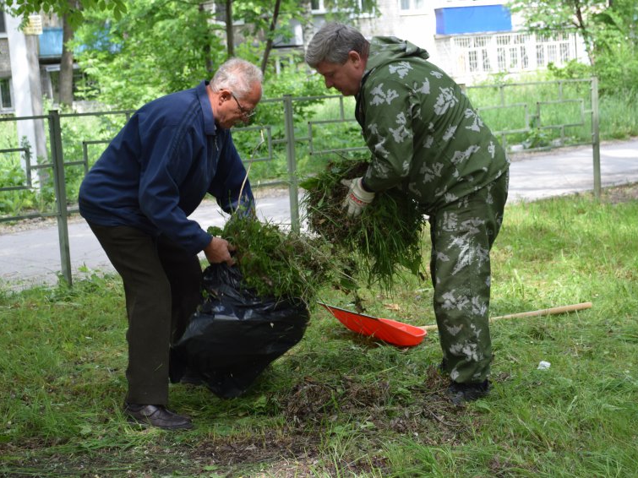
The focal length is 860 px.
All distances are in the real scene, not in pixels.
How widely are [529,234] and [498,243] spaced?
0.41 metres

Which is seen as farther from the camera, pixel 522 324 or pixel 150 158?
pixel 522 324

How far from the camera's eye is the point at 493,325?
5.21 metres

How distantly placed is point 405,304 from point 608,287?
1392 millimetres

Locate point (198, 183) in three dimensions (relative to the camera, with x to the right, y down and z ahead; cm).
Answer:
(-53, -24, 377)

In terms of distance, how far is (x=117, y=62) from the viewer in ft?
47.1

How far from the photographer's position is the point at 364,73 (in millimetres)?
3751

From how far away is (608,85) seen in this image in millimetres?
19254

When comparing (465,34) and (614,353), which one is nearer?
(614,353)

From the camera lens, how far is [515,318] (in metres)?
5.36

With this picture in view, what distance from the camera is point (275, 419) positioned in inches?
150

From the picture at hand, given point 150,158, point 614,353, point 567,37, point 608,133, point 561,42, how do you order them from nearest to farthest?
point 150,158, point 614,353, point 608,133, point 567,37, point 561,42

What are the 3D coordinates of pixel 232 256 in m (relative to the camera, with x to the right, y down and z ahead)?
(-0.39, 0.08, 3.90)

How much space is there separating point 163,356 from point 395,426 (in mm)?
1088

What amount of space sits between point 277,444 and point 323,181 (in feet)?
4.35

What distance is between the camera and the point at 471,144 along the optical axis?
150 inches

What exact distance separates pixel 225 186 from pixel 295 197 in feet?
10.4

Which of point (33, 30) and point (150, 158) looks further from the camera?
point (33, 30)

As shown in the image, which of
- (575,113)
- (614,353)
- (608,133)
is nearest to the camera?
(614,353)

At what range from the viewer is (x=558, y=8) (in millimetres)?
20672

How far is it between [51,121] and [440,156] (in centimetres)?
385

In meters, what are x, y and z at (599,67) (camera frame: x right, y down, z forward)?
(6.53, -4.01, 19.96)

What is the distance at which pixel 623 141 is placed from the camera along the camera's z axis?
1642 cm
